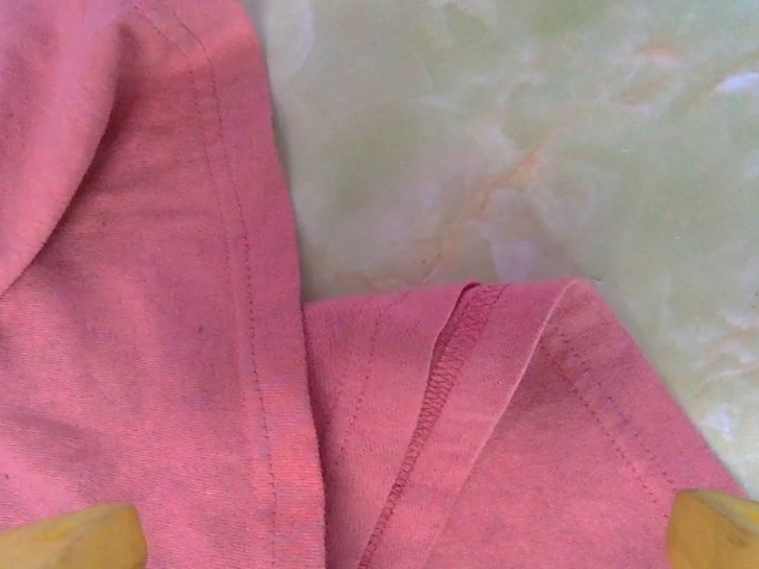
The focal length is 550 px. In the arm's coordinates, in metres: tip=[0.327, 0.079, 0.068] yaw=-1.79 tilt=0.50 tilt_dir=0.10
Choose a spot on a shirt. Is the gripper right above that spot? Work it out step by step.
Shirt: pixel (108, 322)
Going straight down, the gripper lands at: (439, 452)
Offset right in the image ≈ -0.097 m
Offset up in the image ≈ 0.038 m
Image right, in the arm's axes = (cos(yaw), sin(yaw)) = (cos(-1.79), sin(-1.79)) = (-0.217, -0.976)
Image up, in the arm's axes = (-sin(yaw), cos(yaw)) = (0.976, -0.217)
Move = offset right · image right + offset up · image up = -0.097 · (-0.217, -0.976) + 0.038 · (0.976, -0.217) = (0.058, 0.086) m
New position = tip + move = (0.327, 0.079) + (0.058, 0.086) = (0.385, 0.165) m
Length of the move = √(0.058² + 0.086²) = 0.104 m
Lined up (within 0.02 m)? 0.104 ≥ 0.02, so no
